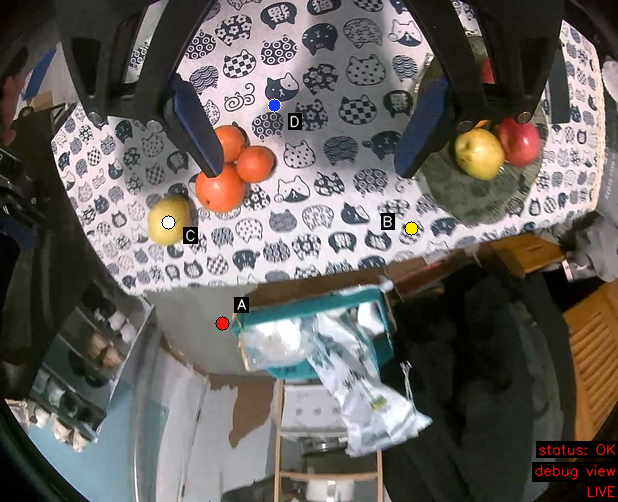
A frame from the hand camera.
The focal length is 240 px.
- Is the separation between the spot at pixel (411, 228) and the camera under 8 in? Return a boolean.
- false
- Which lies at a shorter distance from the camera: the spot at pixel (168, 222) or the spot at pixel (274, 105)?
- Closer: the spot at pixel (274, 105)
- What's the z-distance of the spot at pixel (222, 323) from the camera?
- 44.3 in, roughly.
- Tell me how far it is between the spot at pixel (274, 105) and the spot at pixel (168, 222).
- 8.1 in
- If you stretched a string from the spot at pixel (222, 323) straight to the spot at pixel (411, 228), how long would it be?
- Estimated: 43.5 in.
